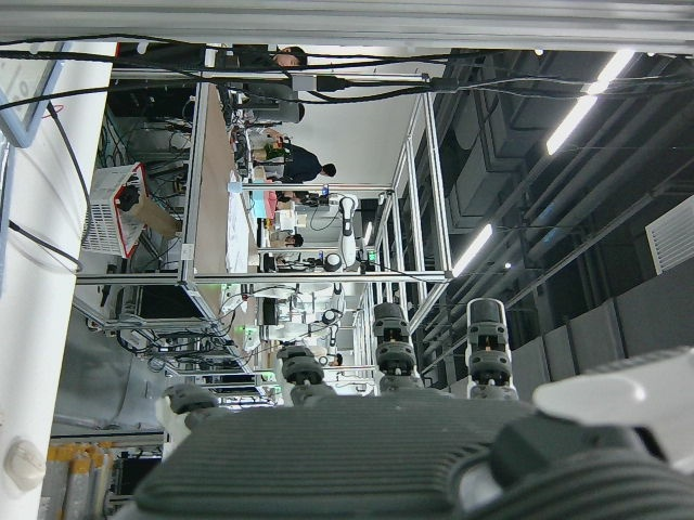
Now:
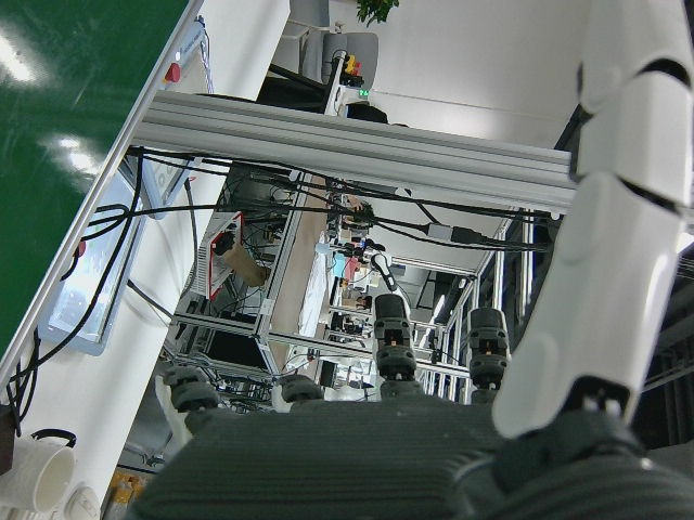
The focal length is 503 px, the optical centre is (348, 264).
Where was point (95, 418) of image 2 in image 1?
[14, 371]
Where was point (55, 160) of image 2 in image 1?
out of view
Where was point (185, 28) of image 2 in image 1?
out of view
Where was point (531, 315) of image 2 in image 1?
on the gripper
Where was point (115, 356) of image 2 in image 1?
[19, 306]
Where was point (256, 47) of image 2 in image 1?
out of view
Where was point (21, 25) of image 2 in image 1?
out of view
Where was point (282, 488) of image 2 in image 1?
on the gripper
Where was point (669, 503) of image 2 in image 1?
on the gripper
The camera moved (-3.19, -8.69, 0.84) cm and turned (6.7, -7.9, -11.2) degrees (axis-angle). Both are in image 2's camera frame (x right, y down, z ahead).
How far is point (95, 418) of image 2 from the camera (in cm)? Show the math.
Same point in image 1: (14, 371)
Lens distortion: small
Corrected for the turn = (14, 371) rotated by (-6.7, 7.9, 11.2) degrees = (81, 365)
Disparity in y = 365 - 418 = -53 px
Pixels from centre = 365 - 264 = 101 px
Depth = (focal length · move down - pixels from centre · move ahead) / disparity = (503 · (-8.69) - 101 · 0.84) / (-53) = (-4371.07 - 84.84) / (-53) = -4455.91 / (-53) = 84.1 cm
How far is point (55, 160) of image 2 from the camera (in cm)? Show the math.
Same point in image 1: out of view, so can't triangulate
Depth by eye ≈ 27.2 cm
